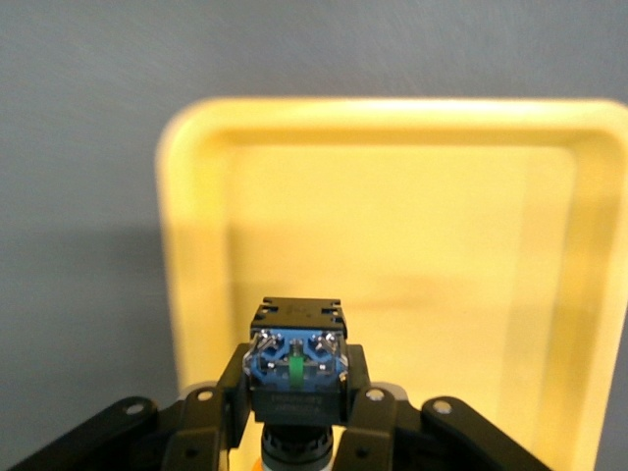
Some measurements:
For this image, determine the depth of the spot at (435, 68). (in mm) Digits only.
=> 219
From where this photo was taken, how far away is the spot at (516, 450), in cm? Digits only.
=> 9.1
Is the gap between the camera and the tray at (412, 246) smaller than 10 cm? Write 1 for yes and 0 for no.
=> 0
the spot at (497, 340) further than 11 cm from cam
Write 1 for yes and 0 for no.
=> 1
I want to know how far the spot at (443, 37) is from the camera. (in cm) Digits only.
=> 21.5
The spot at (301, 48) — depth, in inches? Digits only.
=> 8.5
